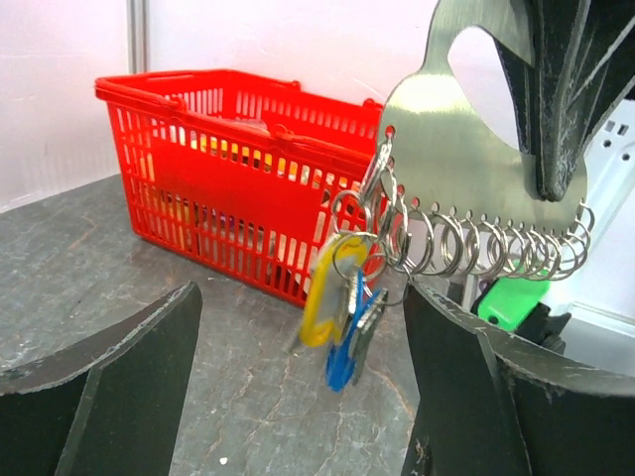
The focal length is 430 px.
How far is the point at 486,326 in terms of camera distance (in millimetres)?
104

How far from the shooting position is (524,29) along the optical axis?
16.1 centimetres

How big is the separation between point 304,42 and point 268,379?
1.852 feet

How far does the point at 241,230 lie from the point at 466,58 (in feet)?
1.400

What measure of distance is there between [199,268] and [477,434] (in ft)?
1.932

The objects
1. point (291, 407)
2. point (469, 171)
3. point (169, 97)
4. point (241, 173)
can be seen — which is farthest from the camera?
point (169, 97)

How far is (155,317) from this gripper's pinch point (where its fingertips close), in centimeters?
5.6

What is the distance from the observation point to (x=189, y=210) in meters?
0.599

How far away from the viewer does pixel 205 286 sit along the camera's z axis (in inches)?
23.84

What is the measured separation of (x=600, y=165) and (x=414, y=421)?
30.3cm

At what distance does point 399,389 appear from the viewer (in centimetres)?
49.4

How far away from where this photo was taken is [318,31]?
72.5cm

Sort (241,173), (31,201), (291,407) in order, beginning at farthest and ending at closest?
1. (31,201)
2. (241,173)
3. (291,407)

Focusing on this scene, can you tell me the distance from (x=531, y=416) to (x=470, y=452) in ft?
0.099

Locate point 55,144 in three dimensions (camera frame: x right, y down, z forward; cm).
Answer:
(-47.4, -17.0, 75.8)

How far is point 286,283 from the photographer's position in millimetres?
590

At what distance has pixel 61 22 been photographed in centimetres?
69.6

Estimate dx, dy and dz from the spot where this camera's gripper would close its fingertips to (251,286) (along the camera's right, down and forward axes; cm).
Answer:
(-9.1, 5.1, 47.2)

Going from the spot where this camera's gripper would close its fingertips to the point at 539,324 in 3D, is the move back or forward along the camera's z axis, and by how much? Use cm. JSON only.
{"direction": "forward", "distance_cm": 24.7}

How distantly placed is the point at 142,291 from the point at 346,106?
0.445 m

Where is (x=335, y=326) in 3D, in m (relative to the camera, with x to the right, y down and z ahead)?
(0.006, 0.029, 0.143)

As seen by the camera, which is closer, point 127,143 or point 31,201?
point 127,143

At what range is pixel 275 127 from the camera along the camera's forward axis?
0.470 m

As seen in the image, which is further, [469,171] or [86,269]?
[86,269]

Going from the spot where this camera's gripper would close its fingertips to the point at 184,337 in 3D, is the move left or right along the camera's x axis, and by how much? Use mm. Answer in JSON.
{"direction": "left", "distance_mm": 35}

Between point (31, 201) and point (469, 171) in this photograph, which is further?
point (31, 201)

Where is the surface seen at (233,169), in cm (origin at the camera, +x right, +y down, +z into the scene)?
(-10.4, -8.5, 52.7)
